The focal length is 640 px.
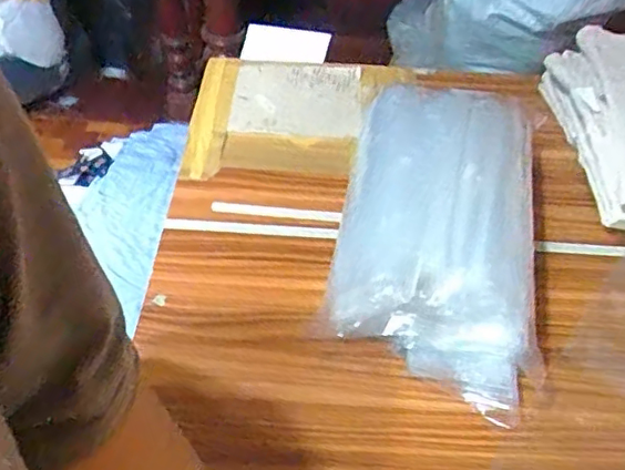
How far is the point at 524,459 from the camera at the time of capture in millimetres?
500

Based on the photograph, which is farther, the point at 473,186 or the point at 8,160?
the point at 473,186

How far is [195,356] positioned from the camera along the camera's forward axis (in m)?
0.552

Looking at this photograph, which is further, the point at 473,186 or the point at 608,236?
the point at 608,236

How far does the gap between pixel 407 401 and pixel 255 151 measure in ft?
1.077

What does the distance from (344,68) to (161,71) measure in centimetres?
136.6

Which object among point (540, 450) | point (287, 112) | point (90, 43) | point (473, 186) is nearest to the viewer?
point (540, 450)

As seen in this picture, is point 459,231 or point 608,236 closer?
point 459,231

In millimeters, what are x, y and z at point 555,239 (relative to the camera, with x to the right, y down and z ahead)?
(247, 5, 652)

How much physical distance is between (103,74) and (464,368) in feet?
6.681

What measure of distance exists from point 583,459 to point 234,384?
0.284 metres

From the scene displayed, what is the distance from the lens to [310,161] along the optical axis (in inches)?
27.90

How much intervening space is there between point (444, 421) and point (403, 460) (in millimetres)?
48

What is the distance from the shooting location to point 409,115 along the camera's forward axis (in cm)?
66.0

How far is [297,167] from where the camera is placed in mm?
705

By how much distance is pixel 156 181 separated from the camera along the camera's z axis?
3.600 ft

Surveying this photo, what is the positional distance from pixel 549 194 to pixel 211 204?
0.361 m

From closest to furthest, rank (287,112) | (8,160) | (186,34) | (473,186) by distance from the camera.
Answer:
(8,160) < (473,186) < (287,112) < (186,34)

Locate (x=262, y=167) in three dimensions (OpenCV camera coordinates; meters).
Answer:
(-0.055, -0.074, 0.705)

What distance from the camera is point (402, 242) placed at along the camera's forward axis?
0.539m

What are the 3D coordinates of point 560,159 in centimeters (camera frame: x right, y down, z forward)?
(28.2, -8.6, 73.0)

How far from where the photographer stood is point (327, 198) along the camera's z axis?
67.8 centimetres

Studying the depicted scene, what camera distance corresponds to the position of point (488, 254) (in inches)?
20.50
